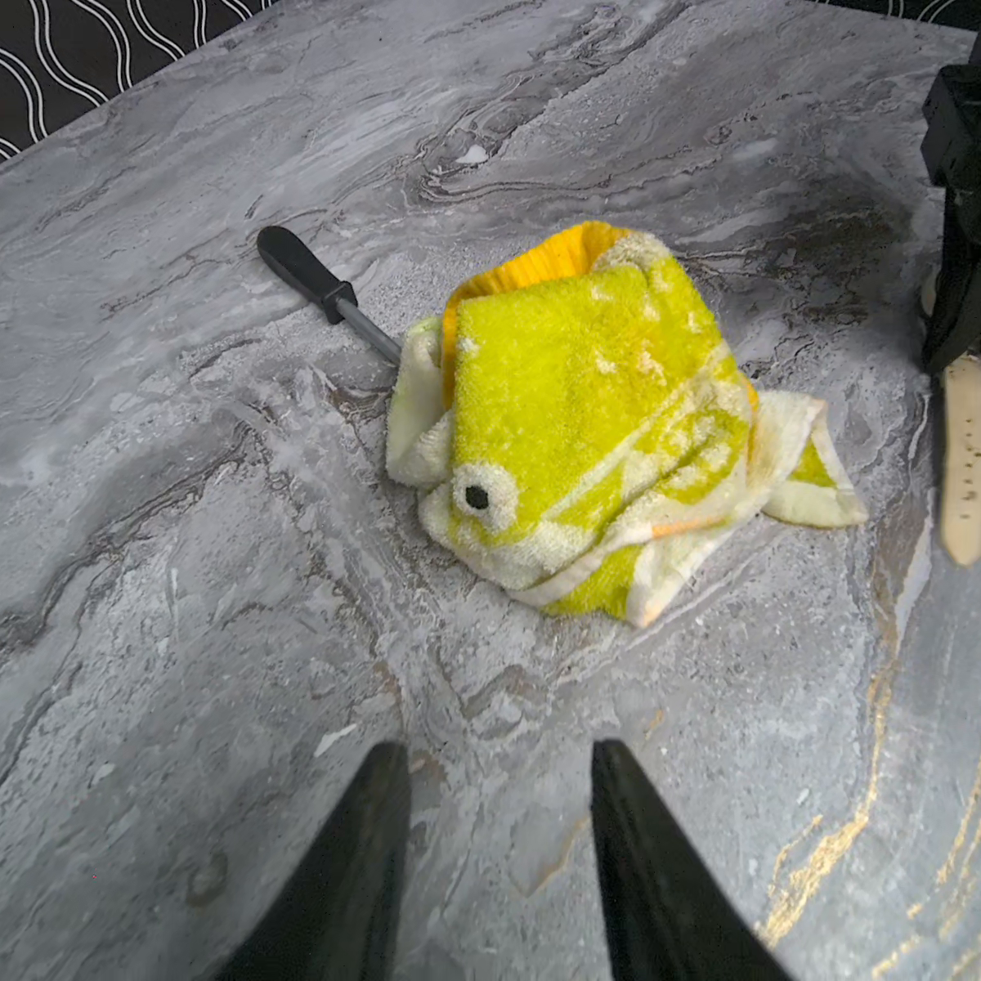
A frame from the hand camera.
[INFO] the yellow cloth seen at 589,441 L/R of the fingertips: Right
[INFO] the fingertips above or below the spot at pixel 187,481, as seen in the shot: Below
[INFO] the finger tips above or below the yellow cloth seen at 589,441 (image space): Below
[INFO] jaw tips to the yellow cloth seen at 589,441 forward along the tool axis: 0.097 m
